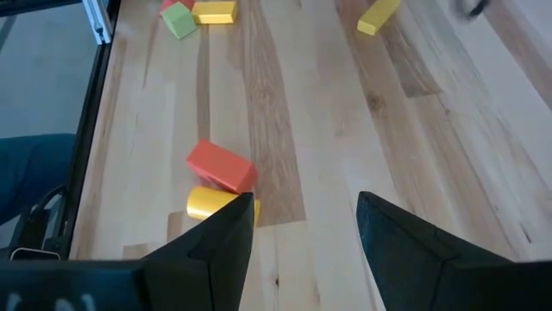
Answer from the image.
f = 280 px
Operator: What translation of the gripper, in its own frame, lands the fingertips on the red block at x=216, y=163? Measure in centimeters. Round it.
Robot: In the gripper frame, the offset from the fingertips to the red block at x=216, y=163 is 7 centimeters to the left, 4 centimeters down and 15 centimeters forward.
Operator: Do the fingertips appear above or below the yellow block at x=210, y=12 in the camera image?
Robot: In the camera image, the fingertips are below the yellow block at x=210, y=12.
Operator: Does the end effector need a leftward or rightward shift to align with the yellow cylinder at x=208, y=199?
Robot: Left!
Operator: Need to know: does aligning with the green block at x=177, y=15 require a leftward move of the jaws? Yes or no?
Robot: Yes.
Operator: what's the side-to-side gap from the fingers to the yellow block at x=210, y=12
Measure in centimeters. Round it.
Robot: Just about 11 centimeters to the left.
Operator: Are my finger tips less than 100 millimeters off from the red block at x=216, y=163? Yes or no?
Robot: No.
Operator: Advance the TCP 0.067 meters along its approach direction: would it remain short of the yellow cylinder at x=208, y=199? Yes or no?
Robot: Yes.
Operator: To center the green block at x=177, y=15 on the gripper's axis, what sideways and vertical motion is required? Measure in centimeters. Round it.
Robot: The alignment correction needed for the green block at x=177, y=15 in the tool frame is 15 centimeters to the left and 10 centimeters up.
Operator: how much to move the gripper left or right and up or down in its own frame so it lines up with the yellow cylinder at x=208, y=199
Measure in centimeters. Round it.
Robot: Shift 8 centimeters to the left and 7 centimeters down.
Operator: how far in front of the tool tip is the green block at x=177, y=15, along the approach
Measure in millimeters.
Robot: Approx. 320 millimeters.
